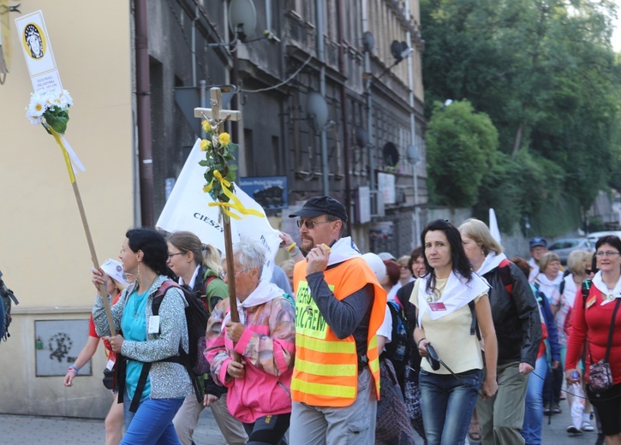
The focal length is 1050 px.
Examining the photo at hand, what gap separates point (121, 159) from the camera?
10.5 m

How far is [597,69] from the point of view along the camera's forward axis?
55.9 metres

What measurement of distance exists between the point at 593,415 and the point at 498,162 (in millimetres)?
41030

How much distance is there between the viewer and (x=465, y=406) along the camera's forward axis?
19.6 feet

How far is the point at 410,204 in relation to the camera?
4088 centimetres

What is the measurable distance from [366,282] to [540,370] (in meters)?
4.00

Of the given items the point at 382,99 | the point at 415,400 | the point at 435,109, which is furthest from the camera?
the point at 435,109

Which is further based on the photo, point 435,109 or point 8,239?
point 435,109

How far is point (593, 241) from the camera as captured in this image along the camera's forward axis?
4359 cm

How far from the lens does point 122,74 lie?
1053cm

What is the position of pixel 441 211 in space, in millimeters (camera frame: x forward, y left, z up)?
(46438, -5805, 474)

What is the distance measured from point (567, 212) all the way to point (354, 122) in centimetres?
3455

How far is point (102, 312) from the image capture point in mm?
6098

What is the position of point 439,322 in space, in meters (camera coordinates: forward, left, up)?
(6.10, -0.75, -0.58)

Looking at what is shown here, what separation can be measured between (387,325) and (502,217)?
4534 centimetres

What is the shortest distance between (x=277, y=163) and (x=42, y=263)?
997 cm

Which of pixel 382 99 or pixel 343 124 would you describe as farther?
pixel 382 99

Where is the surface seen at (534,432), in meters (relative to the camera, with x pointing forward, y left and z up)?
(8.10, -1.73, -1.63)

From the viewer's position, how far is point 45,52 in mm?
7793

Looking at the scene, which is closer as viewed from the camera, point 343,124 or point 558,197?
point 343,124

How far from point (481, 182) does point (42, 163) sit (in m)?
40.5

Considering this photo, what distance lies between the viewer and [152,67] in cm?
1178

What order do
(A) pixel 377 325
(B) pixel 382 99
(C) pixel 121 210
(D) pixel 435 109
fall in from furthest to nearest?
(D) pixel 435 109
(B) pixel 382 99
(C) pixel 121 210
(A) pixel 377 325
